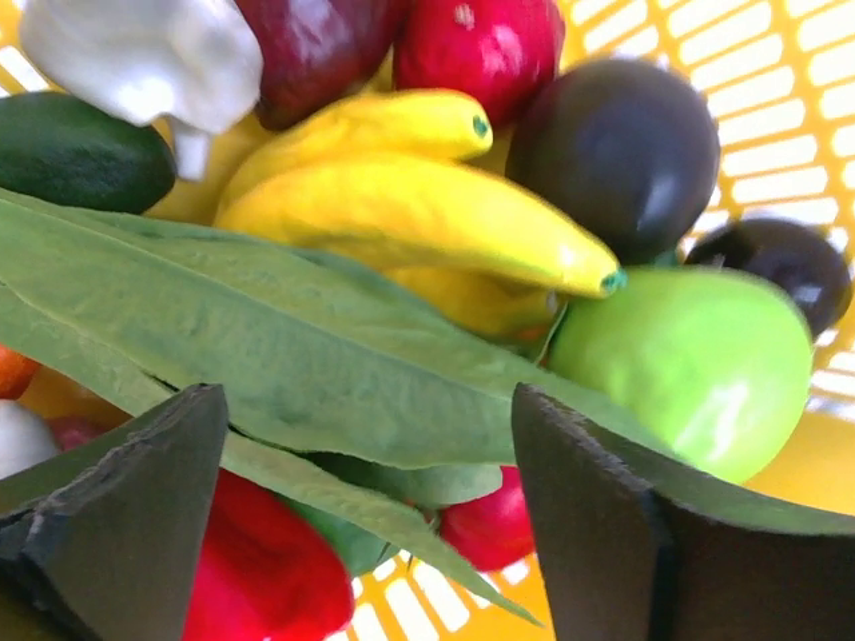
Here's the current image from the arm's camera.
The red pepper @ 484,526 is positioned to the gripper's right.
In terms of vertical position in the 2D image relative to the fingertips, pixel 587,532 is further down.
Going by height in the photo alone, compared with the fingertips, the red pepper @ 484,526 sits lower.
